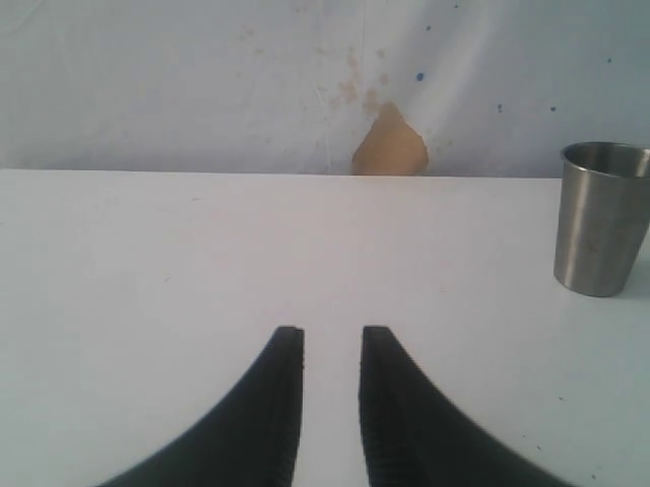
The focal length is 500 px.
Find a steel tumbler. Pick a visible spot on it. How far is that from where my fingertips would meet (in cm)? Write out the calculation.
Where the fingertips would meet: at (330, 354), depth ≈ 12.0 cm
Steel tumbler: at (598, 217), depth ≈ 41.4 cm
Ahead = object depth - fingertip depth = 41.4 - 12.0 = 29.4 cm
Right of the fingertips ≈ 22.4 cm
Down from the fingertips ≈ -3.5 cm
Total distance = √(ahead² + right² + down²) = √(29.4² + 22.4² + (-3.5)²) = 37.1 cm
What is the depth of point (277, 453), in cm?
7.2
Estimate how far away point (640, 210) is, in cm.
39.8
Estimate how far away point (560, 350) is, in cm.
38.9
